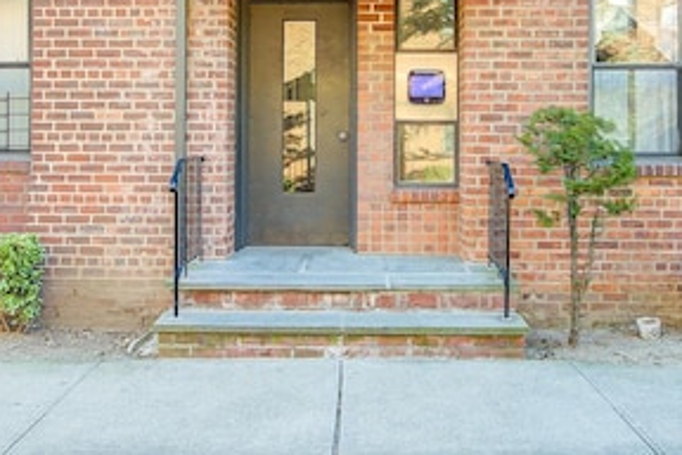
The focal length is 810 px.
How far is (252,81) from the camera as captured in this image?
24.5 ft

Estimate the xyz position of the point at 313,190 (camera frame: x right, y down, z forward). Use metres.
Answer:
(-0.25, -0.36, 7.58)

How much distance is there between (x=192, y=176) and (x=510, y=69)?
2.78 m

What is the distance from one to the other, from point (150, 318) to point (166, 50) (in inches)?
87.0

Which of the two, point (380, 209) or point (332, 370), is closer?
point (332, 370)

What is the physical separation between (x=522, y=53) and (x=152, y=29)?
306 cm

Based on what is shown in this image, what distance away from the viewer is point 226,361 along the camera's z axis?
579cm

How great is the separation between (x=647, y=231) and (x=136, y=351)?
4.17 m

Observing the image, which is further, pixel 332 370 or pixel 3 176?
pixel 3 176

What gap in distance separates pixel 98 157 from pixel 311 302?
218cm

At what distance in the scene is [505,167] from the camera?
19.7ft

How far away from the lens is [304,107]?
7492 millimetres

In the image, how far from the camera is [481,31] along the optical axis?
6.53 meters

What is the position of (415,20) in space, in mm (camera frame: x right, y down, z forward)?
(675, -1875, 7129)

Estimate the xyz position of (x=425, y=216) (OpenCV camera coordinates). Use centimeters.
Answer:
(75, -11, 721)

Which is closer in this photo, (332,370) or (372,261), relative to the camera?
(332,370)

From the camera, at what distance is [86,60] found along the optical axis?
260 inches

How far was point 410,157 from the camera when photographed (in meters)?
7.25

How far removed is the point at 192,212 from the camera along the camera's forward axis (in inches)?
269

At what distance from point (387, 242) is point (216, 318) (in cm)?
189

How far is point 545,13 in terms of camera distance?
6492mm
